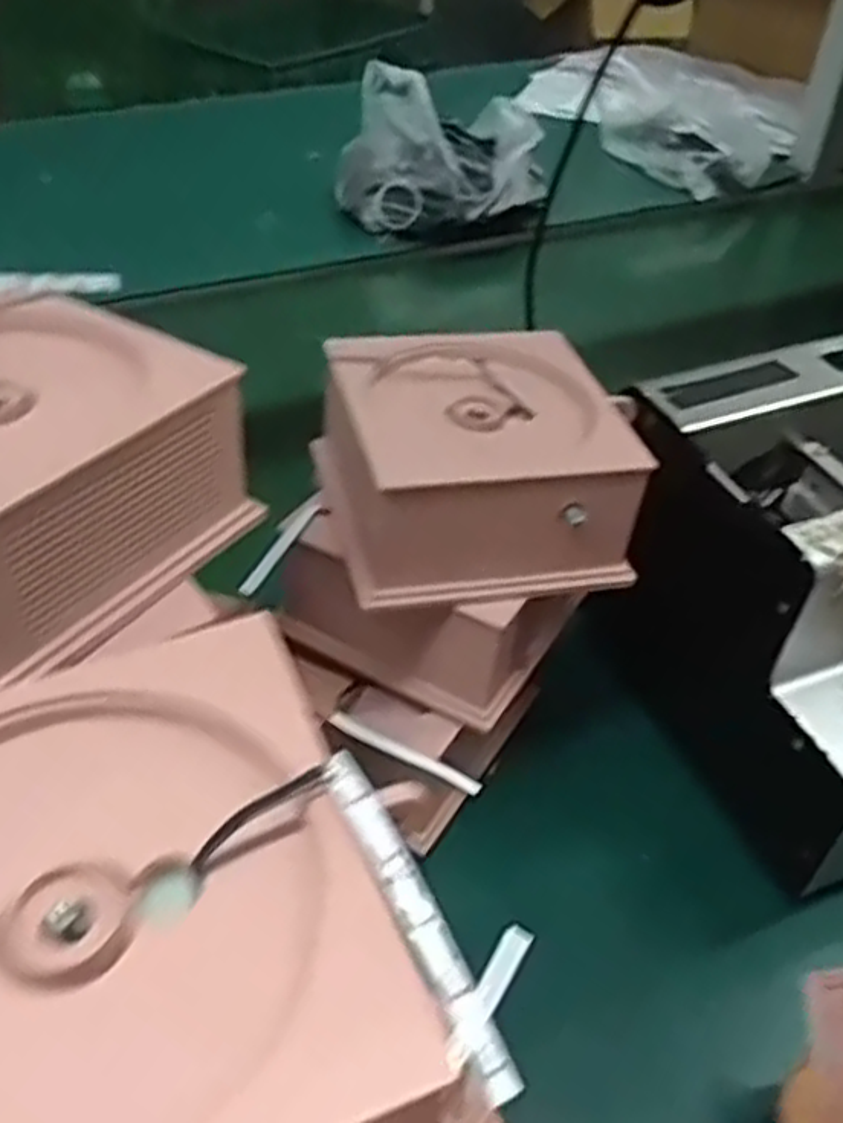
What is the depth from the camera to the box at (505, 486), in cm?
40.6
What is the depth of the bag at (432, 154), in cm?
92.0
